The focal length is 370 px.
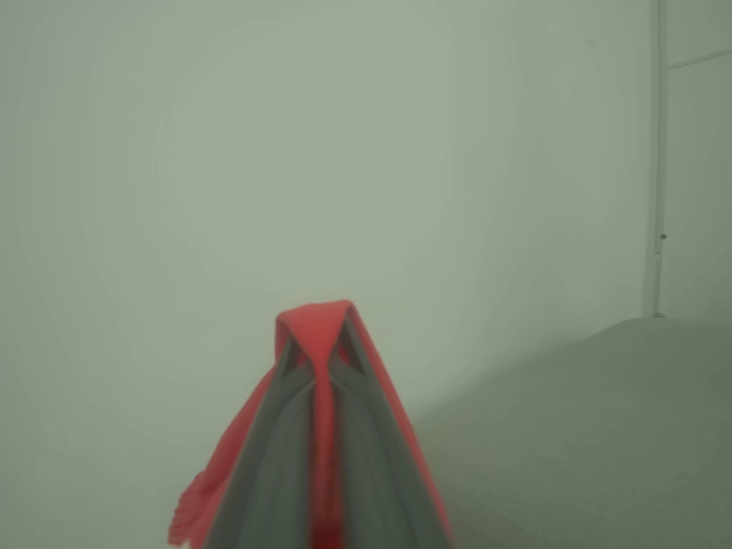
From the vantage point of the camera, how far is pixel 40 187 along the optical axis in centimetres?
41.3

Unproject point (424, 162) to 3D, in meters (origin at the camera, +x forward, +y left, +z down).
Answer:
(0.789, -0.120, -0.232)

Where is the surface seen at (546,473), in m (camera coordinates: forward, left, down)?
(0.515, -0.248, 0.274)

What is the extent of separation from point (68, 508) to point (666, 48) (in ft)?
5.63

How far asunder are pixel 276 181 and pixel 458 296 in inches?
20.37

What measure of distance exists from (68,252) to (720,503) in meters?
0.85

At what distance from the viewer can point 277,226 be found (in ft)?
2.01

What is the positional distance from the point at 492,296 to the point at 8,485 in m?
0.99

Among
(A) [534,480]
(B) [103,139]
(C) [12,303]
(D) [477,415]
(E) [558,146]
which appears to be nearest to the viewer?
(C) [12,303]

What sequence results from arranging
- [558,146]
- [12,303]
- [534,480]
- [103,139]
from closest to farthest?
1. [12,303]
2. [103,139]
3. [534,480]
4. [558,146]

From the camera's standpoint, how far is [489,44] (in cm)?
85.6

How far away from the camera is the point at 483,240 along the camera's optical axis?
93.1 cm

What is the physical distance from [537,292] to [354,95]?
0.76 meters

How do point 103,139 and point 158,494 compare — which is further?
point 158,494

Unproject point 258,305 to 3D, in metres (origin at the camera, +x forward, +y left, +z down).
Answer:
(0.604, 0.177, 0.051)

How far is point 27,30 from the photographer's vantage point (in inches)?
15.46

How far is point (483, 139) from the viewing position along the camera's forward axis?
88.4 centimetres

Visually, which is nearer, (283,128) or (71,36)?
(71,36)

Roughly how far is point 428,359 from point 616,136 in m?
0.88

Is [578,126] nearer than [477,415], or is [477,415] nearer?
[477,415]

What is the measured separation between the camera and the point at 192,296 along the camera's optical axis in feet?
1.76

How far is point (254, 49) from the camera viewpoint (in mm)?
564

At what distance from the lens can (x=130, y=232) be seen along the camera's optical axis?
0.48 meters
